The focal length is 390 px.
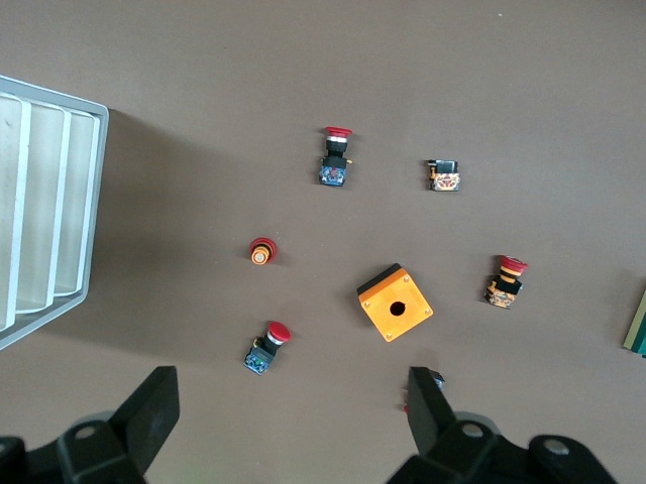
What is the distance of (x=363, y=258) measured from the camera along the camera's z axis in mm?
589

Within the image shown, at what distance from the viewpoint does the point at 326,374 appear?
0.627 meters

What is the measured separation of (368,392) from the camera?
63.8 centimetres

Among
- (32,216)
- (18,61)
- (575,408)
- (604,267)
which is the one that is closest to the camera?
(32,216)

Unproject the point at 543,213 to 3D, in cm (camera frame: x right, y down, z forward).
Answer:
(32.7, -5.0, 58.5)

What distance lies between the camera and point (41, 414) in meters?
0.623

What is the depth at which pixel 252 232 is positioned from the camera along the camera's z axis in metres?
0.574

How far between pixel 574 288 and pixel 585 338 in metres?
0.091

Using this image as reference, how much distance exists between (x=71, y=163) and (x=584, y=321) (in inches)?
30.87

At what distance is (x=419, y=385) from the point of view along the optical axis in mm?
134

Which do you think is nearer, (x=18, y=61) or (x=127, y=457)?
(x=127, y=457)

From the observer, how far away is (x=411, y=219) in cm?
57.9

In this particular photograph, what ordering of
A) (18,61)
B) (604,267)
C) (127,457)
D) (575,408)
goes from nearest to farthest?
1. (127,457)
2. (18,61)
3. (604,267)
4. (575,408)

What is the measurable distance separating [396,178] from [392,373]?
0.311m

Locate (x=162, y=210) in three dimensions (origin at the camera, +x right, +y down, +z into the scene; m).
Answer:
(-0.236, -0.052, 0.561)

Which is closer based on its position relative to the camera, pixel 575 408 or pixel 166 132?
pixel 166 132

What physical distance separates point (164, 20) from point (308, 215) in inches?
12.59

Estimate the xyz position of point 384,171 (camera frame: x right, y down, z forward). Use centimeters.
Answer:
(8.3, -10.7, 56.3)

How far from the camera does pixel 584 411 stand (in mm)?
661

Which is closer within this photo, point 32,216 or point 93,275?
point 32,216

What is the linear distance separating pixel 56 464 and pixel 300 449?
2.057ft

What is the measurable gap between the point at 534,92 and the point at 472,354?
0.405 meters

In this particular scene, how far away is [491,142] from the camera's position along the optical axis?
0.560 meters
